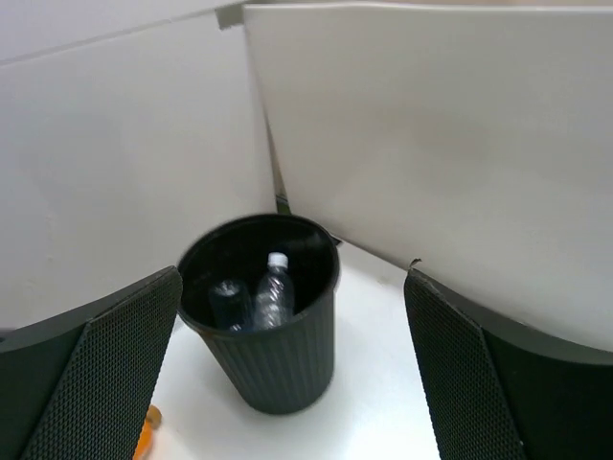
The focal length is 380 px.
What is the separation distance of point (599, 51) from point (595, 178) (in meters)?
0.160

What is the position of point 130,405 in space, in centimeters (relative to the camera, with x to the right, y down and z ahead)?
(-5.2, 5.1, 11.1)

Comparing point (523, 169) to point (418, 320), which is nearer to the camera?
point (418, 320)

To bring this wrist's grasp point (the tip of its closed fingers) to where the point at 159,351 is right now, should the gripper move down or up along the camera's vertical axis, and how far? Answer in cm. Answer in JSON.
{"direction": "down", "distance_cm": 2.4}

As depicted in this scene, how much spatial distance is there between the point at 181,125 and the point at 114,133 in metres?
0.129

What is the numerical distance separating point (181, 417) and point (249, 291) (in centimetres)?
24.7

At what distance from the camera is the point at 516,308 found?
0.702 metres

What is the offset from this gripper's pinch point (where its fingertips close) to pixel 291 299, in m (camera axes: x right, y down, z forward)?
(-0.019, 0.089, 0.474)

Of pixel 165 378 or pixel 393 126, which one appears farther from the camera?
pixel 165 378

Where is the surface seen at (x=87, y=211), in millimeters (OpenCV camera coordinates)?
(-380, -42, 645)

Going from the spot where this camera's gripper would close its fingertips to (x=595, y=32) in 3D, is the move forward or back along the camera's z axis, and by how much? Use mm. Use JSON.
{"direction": "forward", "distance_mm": 264}

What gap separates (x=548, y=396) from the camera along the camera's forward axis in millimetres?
61

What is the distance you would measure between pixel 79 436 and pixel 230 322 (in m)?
0.528

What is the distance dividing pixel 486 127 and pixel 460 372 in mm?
541

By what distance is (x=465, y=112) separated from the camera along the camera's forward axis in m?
0.556

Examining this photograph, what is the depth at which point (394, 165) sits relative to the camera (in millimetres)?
704

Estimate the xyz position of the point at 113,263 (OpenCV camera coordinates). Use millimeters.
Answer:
(-374, 53, 721)

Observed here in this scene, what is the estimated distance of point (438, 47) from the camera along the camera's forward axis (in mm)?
529

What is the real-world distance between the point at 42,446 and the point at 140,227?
2.354ft

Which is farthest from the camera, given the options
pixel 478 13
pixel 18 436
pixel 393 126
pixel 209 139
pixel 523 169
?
pixel 209 139

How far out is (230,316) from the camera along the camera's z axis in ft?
1.968

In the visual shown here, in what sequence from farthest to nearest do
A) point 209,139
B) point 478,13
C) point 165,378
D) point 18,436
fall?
point 209,139 > point 165,378 > point 478,13 > point 18,436

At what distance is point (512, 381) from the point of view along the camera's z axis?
0.071 m

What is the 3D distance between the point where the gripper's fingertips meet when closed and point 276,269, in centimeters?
48.4

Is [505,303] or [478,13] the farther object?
[505,303]

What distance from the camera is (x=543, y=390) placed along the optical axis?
0.202 ft

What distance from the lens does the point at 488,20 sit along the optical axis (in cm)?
47.1
